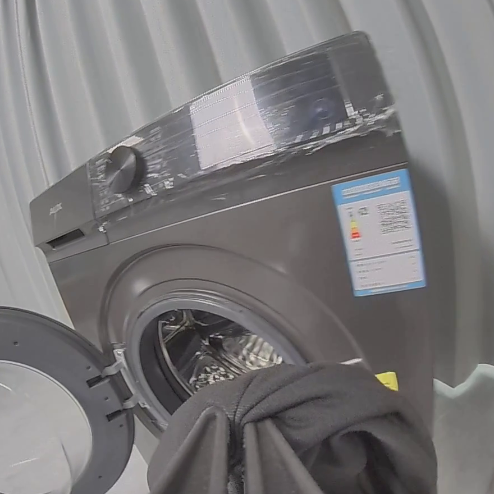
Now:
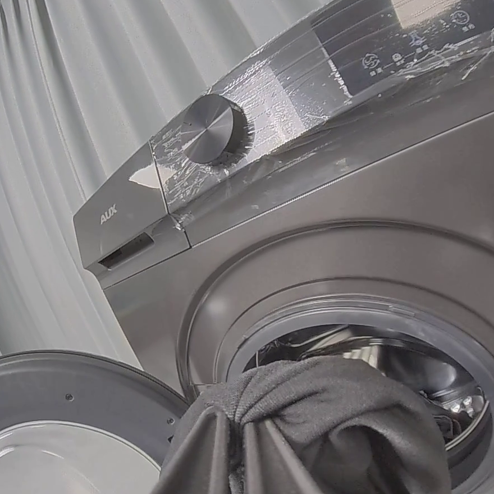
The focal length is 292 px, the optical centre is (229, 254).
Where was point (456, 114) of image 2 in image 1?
[270, 188]
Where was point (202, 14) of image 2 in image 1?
[171, 18]
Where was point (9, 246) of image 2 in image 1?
out of view
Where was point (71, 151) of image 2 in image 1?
[36, 123]
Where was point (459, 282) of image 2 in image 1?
[270, 295]
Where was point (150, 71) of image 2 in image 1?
[117, 62]
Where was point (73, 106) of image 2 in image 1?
[44, 79]
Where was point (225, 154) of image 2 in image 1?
[130, 188]
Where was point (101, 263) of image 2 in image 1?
[48, 243]
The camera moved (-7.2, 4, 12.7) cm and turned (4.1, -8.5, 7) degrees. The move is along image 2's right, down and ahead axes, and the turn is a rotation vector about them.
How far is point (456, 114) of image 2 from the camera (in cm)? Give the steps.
Match in image 1: (270, 188)
Lens distortion: too large to triangulate
Estimated depth ≈ 14.8 cm
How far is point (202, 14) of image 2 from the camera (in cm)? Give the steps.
Match in image 1: (171, 18)
Lens distortion: too large to triangulate
Estimated depth ≈ 71.9 cm
